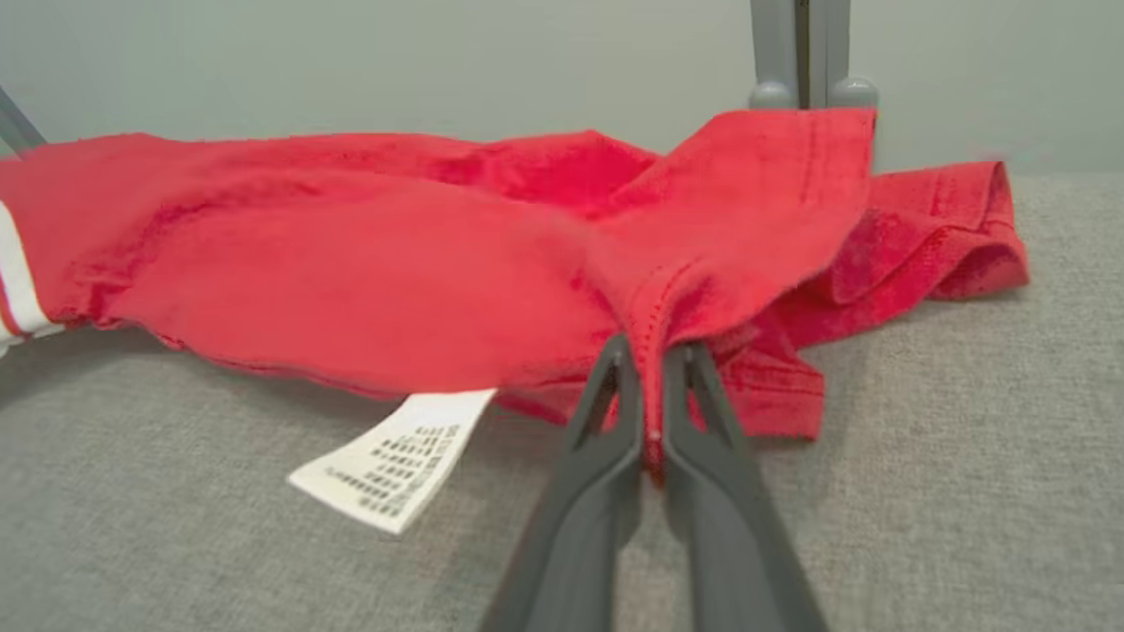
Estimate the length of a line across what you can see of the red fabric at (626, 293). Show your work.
Real size: about 35.1 cm
Opposite edges: (48, 315), (1027, 278)
Apparent size = sqrt((1027 - 48)^2 + (315 - 278)^2) = 980 px
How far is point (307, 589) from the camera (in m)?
0.165
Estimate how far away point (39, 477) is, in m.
0.211
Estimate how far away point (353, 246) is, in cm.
20.0
